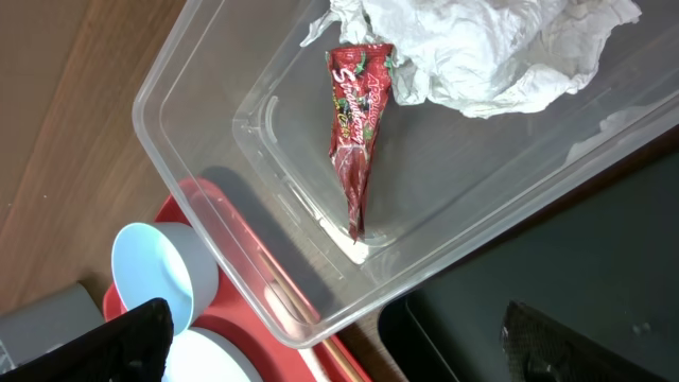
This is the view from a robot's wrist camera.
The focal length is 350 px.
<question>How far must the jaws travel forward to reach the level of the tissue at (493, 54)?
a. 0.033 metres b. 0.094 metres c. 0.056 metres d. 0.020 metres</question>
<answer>b</answer>
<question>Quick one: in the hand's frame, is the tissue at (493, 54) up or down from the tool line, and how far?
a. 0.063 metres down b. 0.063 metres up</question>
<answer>b</answer>
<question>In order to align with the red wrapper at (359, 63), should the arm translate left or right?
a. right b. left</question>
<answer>a</answer>
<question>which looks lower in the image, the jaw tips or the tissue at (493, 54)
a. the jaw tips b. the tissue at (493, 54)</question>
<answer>a</answer>
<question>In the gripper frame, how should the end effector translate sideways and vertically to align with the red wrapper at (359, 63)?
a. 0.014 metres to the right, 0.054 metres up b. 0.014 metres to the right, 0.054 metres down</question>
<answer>a</answer>
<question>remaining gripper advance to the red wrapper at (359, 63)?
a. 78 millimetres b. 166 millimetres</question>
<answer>b</answer>
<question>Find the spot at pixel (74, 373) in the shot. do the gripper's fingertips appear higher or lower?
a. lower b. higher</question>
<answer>b</answer>
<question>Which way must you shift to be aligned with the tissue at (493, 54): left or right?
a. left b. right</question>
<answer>b</answer>
